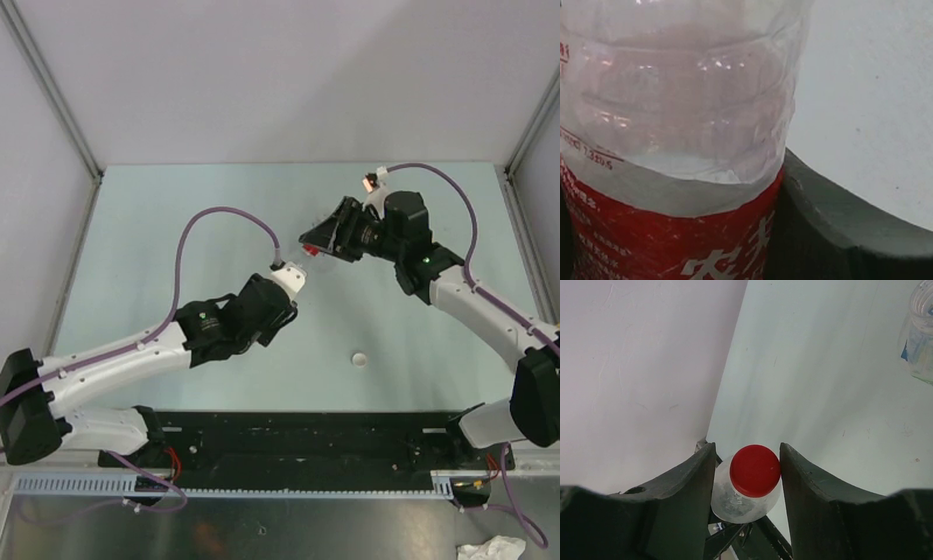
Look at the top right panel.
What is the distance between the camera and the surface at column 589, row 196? The camera is separated from the surface at column 589, row 196 by 9.1 cm.
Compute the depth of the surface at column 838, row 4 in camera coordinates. Relative to the camera, the surface at column 838, row 4 sits at a depth of 27.6 cm.
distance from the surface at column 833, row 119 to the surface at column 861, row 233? From the surface at column 833, row 119 to the surface at column 861, row 233 it is 21.2 cm.
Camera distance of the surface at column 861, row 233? In this image, the depth of the surface at column 861, row 233 is roughly 7.9 cm.
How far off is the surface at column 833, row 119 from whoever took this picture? Measured from the camera, the surface at column 833, row 119 is 28.7 cm away.
